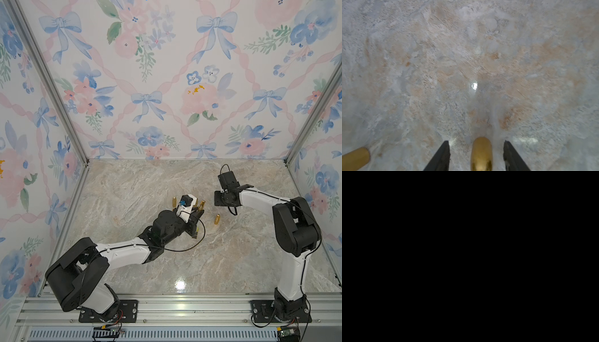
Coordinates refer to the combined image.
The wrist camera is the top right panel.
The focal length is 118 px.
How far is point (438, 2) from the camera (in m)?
0.132
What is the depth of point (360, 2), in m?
0.138
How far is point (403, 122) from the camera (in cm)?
12.5
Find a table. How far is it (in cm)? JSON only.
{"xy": [481, 47], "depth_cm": 12.5}
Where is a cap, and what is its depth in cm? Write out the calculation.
Pixel: (481, 160)
Opposite edges: (470, 160), (492, 160)
Apparent size = 492 - 470 = 22 px
Physical size ≈ 1.7 cm
Distance from the camera = focal length * physical size / apparent size = 118 * 1.7 / 22 = 9.1 cm
